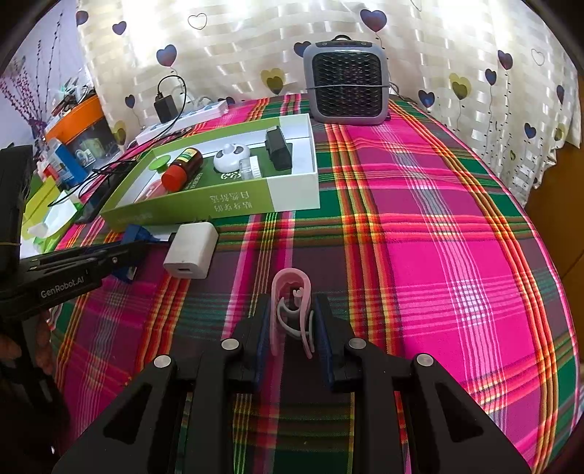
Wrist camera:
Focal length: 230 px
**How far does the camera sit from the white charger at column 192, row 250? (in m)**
Maybe 0.147 m.

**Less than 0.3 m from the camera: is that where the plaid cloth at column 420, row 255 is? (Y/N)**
Y

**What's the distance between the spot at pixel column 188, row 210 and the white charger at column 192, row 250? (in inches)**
About 2.1 in, straight-line.

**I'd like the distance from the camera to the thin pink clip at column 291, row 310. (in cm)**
Looks like 12.2 cm.

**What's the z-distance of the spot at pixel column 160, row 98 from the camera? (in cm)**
Somewhere near 40.4 cm.

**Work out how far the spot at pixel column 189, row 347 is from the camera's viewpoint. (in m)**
Somewhere near 0.120 m.

